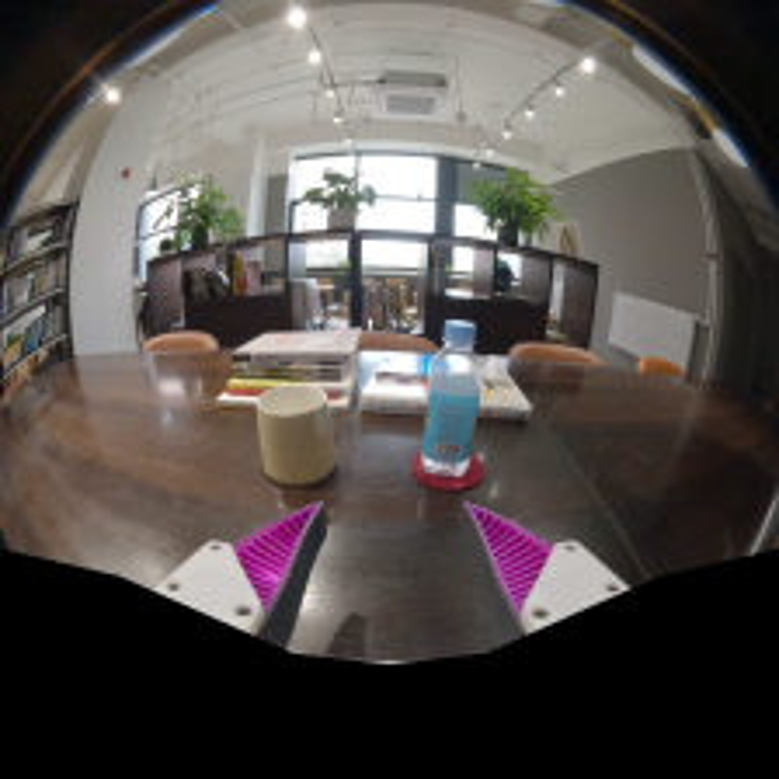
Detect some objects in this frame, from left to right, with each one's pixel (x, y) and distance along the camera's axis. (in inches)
- orange chair: [179, 339], 35.2 in
- green potted plant: [203, 213], 54.2 in
- book: [224, 401], 18.6 in
- book: [248, 370], 20.3 in
- beige mug: [293, 422], 11.3 in
- green potted plant: [339, 196], 62.2 in
- book: [339, 346], 22.3 in
- orange chair: [370, 339], 35.9 in
- book: [401, 384], 20.9 in
- blue water bottle: [453, 377], 11.6 in
- red coaster: [474, 474], 13.3 in
- green potted plant: [519, 203], 54.8 in
- orange chair: [533, 349], 35.1 in

